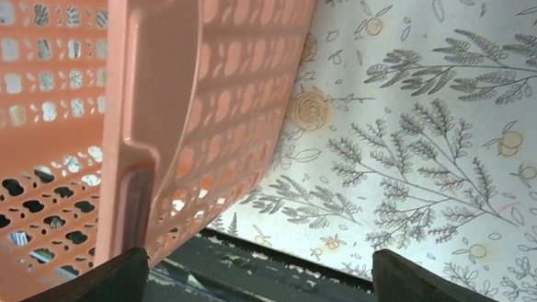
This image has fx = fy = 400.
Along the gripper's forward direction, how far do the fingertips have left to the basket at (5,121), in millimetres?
140
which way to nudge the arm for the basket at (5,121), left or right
left
